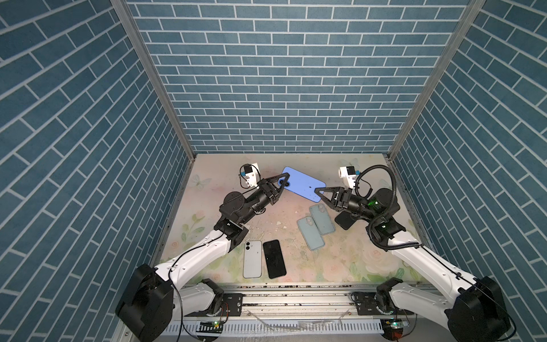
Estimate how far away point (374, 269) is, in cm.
83.9
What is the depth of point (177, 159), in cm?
112.1
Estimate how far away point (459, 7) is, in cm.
73.6
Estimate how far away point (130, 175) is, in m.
0.770
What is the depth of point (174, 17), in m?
0.752
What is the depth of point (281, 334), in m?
0.700
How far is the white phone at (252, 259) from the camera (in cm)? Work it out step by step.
Edges: (242, 259), (263, 259)
Actual span ≈ 8.6 cm
Span in pixels = 263 − 242 = 21 px
Focal length ≈ 210 px
Distance = focal length × actual span / span in pixels = 210 × 8.6 / 21 = 86.0 cm
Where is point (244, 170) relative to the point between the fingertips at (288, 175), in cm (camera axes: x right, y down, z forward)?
-13.9, -1.7, -0.8
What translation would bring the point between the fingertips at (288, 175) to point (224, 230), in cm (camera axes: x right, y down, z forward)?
-17.9, 15.4, -9.7
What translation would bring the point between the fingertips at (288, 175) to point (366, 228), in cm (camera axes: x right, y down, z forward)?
22.5, 15.5, -7.1
